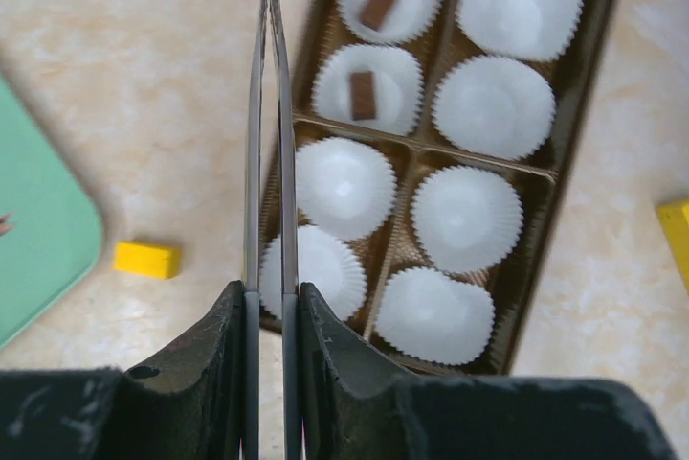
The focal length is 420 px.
Q: Direction in the image for moving the brown chocolate cube at column 363, row 90 to the yellow block at column 141, row 259? Answer up or down.
A: Down.
Q: Is the brown chocolate cube at column 363, row 90 to the right of the yellow block at column 141, row 259 or to the left of it, in the image?
A: Right.
Q: Do you think the yellow block at column 141, row 259 is too wide for the gripper fingers if they open to 0.01 metres? Reply YES or NO.
A: YES.
